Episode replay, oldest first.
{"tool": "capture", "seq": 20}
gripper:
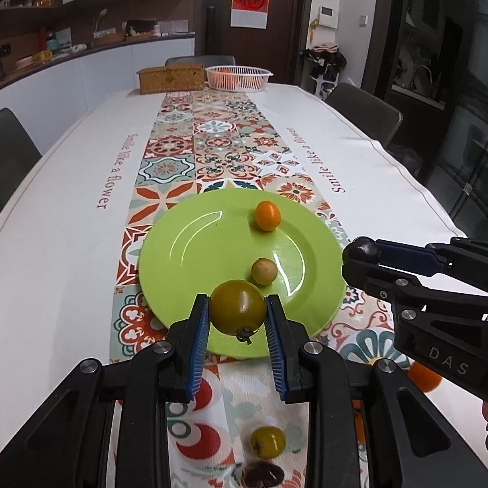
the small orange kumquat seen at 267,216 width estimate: 3.5 centimetres
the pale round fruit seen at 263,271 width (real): 2.6 centimetres
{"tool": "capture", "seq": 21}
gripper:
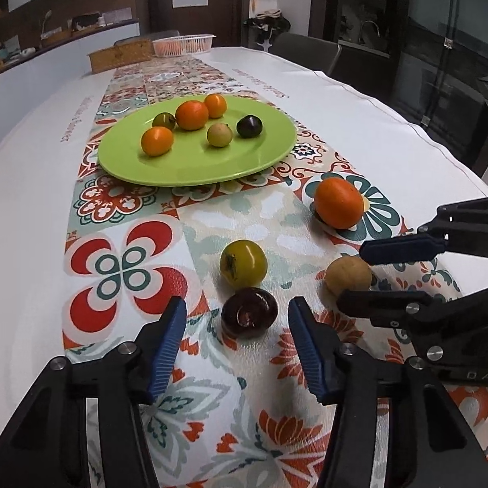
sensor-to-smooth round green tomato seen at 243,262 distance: 13.4 centimetres
